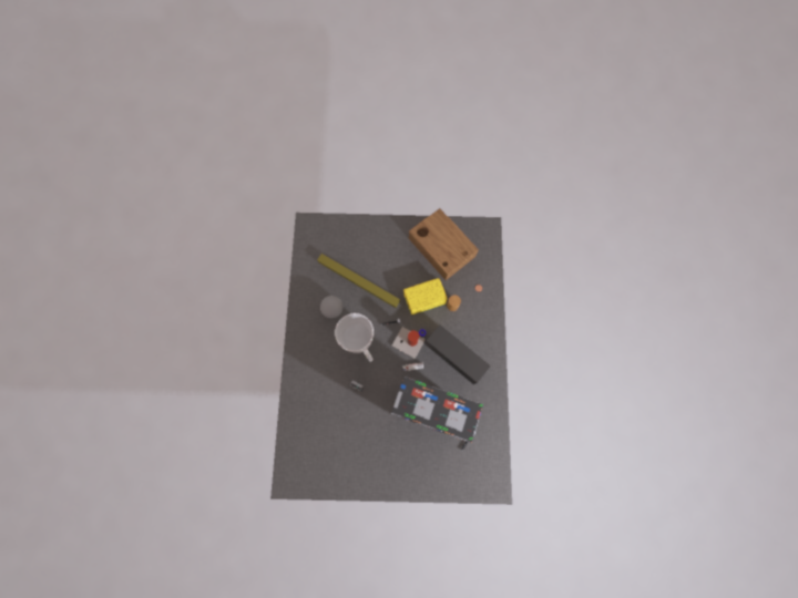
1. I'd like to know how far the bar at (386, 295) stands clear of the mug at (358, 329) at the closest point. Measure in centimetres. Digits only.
8
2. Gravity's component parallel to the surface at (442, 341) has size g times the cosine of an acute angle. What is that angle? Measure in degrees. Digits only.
90
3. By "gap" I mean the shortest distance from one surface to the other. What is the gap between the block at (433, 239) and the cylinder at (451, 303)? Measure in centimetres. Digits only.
6
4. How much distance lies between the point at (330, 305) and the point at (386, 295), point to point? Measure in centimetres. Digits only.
15
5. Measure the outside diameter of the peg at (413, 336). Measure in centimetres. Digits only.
3
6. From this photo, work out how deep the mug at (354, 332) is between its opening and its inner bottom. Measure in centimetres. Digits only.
8
